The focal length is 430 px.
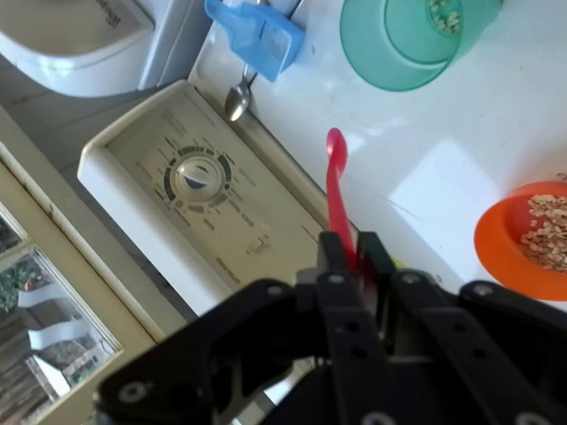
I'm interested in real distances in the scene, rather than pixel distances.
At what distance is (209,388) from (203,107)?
0.57 metres

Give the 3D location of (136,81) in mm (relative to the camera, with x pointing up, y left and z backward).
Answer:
(224, 253, -735)

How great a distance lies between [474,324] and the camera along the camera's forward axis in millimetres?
100

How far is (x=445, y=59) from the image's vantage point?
375 mm

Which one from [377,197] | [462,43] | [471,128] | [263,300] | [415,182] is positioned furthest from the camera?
[377,197]

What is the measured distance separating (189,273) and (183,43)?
1.282 ft

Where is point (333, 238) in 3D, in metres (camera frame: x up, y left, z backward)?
(-0.010, -0.018, -0.158)

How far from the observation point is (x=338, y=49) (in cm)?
48.4

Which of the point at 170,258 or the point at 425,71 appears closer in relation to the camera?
the point at 425,71

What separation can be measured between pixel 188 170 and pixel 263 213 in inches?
4.59

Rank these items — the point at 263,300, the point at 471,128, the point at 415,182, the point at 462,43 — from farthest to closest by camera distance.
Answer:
the point at 415,182 → the point at 471,128 → the point at 462,43 → the point at 263,300

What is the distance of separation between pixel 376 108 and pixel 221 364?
43.9cm

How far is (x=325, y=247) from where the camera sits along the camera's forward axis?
0.508ft

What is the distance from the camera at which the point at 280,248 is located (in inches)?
23.09

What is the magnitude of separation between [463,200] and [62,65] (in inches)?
22.73

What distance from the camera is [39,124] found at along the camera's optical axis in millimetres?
1003

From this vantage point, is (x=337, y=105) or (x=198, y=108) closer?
(x=337, y=105)

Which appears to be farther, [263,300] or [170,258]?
[170,258]

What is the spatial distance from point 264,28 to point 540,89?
30.5 centimetres

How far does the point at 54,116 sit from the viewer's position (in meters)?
1.02

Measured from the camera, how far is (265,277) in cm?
57.7

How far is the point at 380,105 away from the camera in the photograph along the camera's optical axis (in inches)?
19.14

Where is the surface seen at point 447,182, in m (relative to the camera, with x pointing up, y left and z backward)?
(0.033, -0.181, -0.485)
